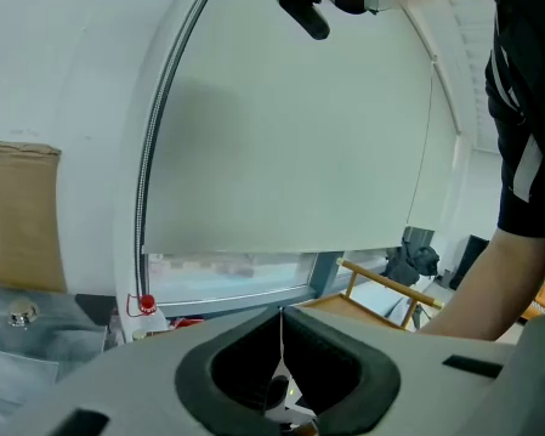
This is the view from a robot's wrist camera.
**How far does the camera sit from the surface at (x=120, y=182), in m? Format: JSON**
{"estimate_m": 0.346}

**How far is the surface at (x=341, y=298) from where the picture was taken, in m? Format: JSON**
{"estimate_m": 0.639}

**Which has the larger distance to the camera, the surface at (x=227, y=216) or the surface at (x=192, y=157)? Format: JSON**
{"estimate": "surface at (x=227, y=216)"}

**Give the depth of the surface at (x=180, y=74) relative to the camera. Measure in m. Format: JSON**
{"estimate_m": 0.358}

**From the camera, how far is the surface at (x=137, y=327), in m? Format: JSON**
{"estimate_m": 0.312}

**What's the distance between the surface at (x=341, y=298) and the surface at (x=120, y=182), in m? Format: JSON**
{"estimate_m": 0.778}

**Checking: how far is the surface at (x=365, y=192) from my camera right now, in m? Format: JSON**
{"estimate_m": 0.845}

